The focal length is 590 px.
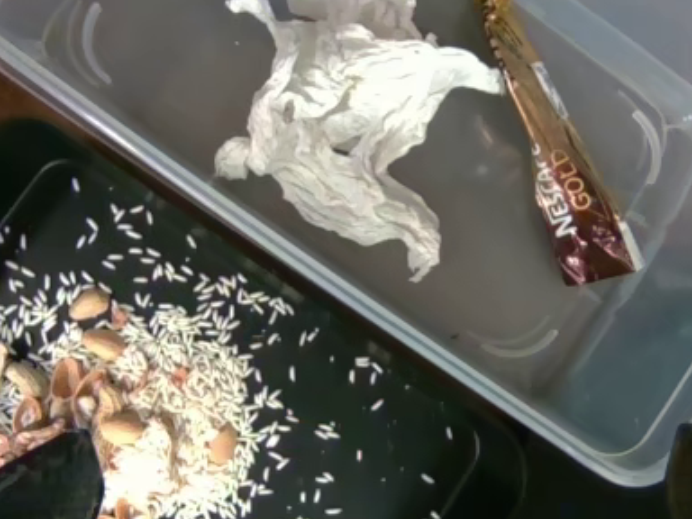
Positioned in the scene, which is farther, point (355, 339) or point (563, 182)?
point (355, 339)

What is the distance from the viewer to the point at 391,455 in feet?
0.93

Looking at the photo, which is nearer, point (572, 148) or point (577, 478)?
point (572, 148)

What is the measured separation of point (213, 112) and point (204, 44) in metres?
0.03

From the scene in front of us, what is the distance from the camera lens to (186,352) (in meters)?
0.28

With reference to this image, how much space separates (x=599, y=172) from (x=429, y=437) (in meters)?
0.16

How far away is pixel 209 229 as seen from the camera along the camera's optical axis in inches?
11.17

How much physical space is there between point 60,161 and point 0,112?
0.118 feet

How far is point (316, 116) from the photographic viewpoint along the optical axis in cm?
24.6

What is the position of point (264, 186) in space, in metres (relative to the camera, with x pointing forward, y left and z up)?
(0.279, 0.038, 0.034)

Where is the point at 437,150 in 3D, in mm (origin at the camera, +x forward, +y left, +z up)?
(287, -45, 54)

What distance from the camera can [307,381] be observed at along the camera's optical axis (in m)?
0.28

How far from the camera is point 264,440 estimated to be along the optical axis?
0.916 feet

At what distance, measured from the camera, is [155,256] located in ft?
0.92

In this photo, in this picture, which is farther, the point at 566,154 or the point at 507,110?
the point at 507,110

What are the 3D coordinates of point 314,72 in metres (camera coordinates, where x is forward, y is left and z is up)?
(0.241, 0.013, 0.077)

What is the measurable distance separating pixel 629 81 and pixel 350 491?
249 millimetres

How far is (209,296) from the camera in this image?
282mm

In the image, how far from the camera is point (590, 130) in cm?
29.0

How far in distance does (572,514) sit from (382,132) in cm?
20.8

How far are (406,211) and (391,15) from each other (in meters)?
0.09
